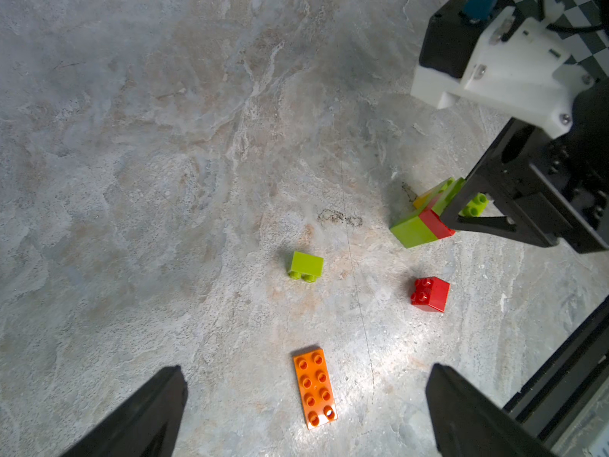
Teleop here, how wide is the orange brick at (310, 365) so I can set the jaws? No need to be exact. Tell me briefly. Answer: Something like 3 centimeters.
